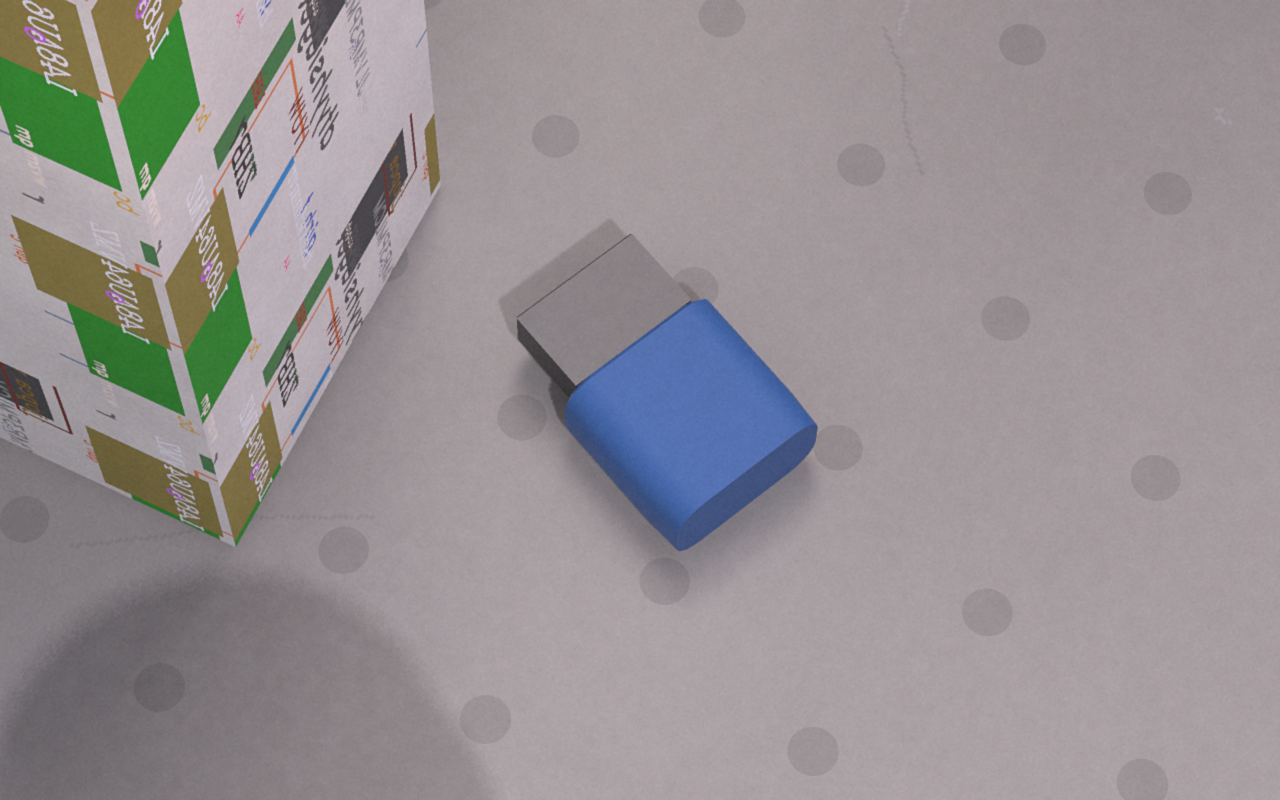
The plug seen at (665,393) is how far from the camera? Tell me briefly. It's roughly 19.3 in from the lens.
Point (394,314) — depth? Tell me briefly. It's 20.1 in away.
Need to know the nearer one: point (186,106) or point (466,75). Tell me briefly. Point (186,106) is closer to the camera.
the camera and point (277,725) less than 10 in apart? no
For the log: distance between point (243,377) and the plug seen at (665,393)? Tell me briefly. I'd say 2.5 in.
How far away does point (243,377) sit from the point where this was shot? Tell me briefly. I'd say 18.2 in.
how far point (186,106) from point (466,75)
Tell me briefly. That's roughly 5.4 in.
